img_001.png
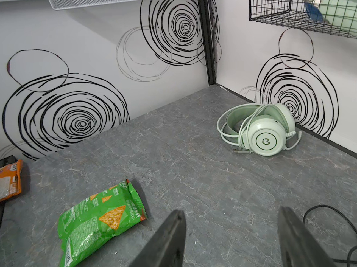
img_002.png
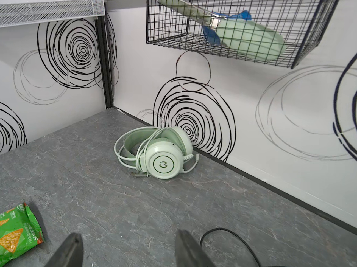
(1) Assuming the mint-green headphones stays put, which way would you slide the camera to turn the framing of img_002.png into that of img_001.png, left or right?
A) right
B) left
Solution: B
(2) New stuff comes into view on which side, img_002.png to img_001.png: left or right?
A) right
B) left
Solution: B
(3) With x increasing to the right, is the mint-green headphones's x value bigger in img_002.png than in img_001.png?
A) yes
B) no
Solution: B
